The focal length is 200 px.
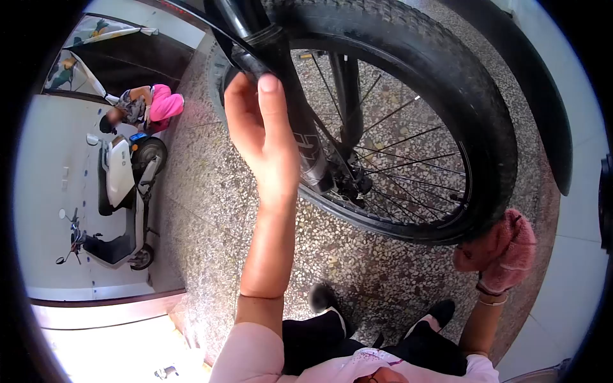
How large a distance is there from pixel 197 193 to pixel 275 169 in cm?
118.7

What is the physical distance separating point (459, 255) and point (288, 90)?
1.275 ft

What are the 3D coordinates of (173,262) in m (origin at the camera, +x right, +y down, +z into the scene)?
(-1.211, 0.510, 1.319)

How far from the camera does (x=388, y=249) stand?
58.1 cm

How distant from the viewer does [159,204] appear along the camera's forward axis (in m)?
1.49

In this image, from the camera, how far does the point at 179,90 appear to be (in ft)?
5.63

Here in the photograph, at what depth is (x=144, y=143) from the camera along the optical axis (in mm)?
1196

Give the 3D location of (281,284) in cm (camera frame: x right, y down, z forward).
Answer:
(-4.8, 11.9, 27.0)

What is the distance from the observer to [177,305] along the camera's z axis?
1.33 metres

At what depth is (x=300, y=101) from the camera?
0.17m

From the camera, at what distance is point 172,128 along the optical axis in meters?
1.43

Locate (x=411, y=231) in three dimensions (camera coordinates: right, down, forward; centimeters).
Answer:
(23.4, 6.8, 43.5)

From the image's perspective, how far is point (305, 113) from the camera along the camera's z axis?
0.18 m

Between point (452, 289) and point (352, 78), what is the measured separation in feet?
2.09

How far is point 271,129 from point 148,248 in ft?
7.50

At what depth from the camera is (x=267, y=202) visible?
19.1cm
